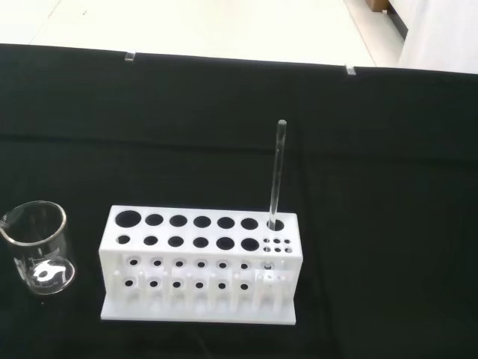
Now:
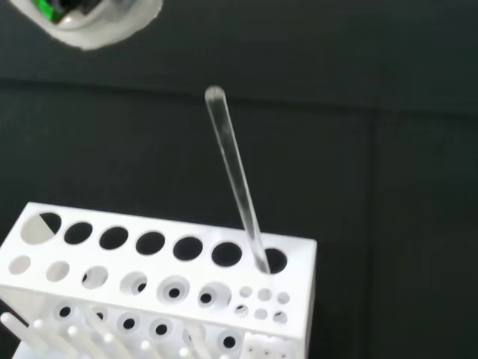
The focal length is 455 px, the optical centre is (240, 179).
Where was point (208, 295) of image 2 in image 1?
[223, 263]
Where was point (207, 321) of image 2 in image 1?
[250, 255]
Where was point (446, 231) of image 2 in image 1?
[353, 218]
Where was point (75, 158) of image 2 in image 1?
[98, 189]
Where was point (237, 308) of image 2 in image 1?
[264, 248]
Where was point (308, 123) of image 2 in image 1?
[259, 161]
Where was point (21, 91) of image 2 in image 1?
[34, 144]
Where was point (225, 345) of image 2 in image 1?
[242, 288]
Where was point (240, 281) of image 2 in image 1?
[262, 236]
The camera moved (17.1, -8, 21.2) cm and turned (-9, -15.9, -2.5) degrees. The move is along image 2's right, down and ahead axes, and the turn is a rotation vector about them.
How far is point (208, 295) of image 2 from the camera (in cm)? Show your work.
In image 1: (223, 263)
Lens distortion: small
Without the rotation = (223, 263) rotated by (9, 15.9, 2.5) degrees = (349, 193)
Shift in x = 349 - 208 = 141 px
Pixels from centre = 349 - 240 = 109 px
Depth = (focal length × move right - pixels from centre × move ahead) / shift = (455 × 17.1 - 109 × 21.2) / 141 = (7780.5 - 2310.8) / 141 = 5469.7 / 141 = 38.8 cm
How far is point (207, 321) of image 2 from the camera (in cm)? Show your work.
In image 1: (250, 255)
Lens distortion: small
Without the rotation = (250, 255) rotated by (9, 15.9, 2.5) degrees = (378, 187)
Shift in x = 378 - 207 = 171 px
Pixels from centre = 378 - 240 = 138 px
Depth = (focal length × move right - pixels from centre × move ahead) / shift = (455 × 17.1 - 138 × 21.2) / 171 = (7780.5 - 2925.6) / 171 = 4854.9 / 171 = 28.4 cm
